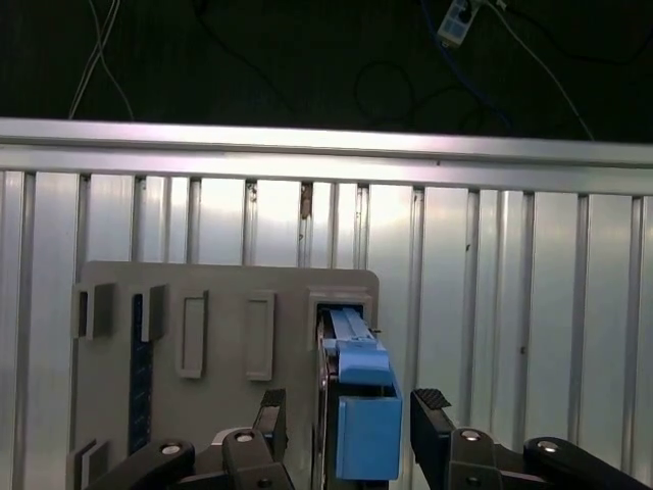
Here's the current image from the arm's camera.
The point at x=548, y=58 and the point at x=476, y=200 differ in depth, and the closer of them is the point at x=476, y=200.
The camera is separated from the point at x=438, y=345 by 0.29 m.
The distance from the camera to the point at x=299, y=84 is 1.11 m.
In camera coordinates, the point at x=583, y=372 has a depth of 0.29 m.
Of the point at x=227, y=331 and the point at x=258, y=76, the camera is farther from the point at x=258, y=76.
